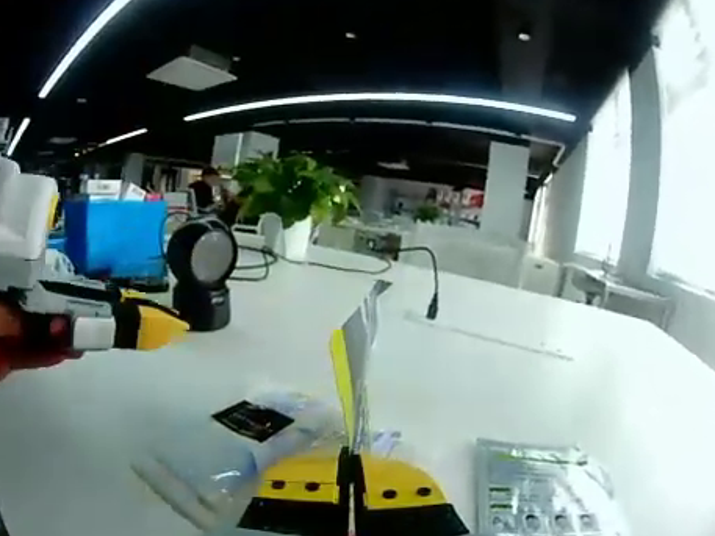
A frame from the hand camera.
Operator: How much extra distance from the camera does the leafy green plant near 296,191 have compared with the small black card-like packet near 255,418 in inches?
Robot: 25.5
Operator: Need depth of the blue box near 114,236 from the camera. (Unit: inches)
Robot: 21.3
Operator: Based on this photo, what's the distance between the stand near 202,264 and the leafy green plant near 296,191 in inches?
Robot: 21.5
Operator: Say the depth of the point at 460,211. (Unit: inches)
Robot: 197.8
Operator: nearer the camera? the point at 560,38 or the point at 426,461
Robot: point at 426,461
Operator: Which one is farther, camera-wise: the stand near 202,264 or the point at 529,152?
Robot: point at 529,152
